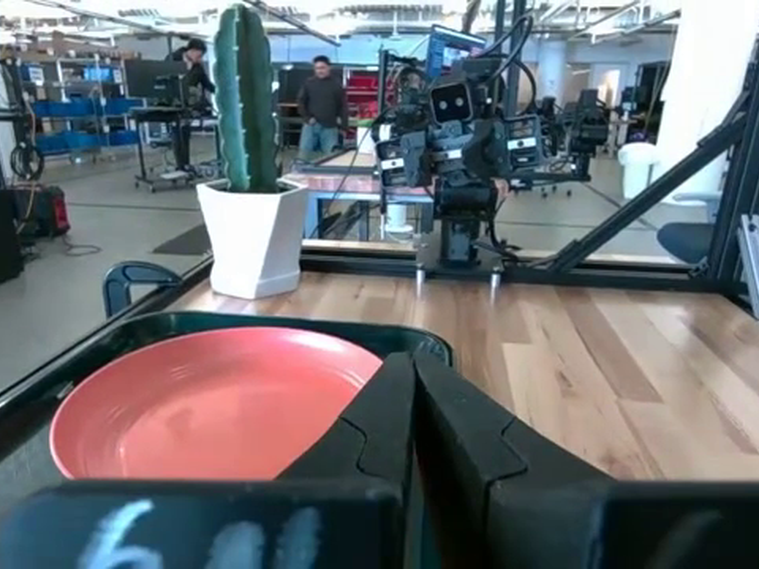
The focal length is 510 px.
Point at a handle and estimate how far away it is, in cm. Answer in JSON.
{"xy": [132, 274], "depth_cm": 65.9}
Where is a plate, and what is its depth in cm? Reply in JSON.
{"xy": [209, 408], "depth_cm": 42.0}
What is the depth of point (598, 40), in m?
4.32
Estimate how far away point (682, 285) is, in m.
0.71
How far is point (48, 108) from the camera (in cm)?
468.3
